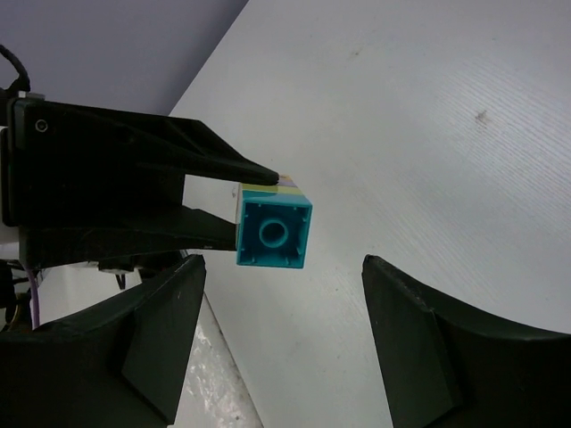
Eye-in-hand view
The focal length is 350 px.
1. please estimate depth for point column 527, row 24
The camera sees point column 527, row 24 at a depth of 354mm.
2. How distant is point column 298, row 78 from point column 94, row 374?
The 3D distance between point column 94, row 374 and point column 298, row 78 comes to 522mm.
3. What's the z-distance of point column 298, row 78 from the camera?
The distance between the lens and point column 298, row 78 is 529mm.
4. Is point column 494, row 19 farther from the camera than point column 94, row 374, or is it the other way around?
From the camera's viewpoint, the farther of point column 494, row 19 and point column 94, row 374 is point column 494, row 19.
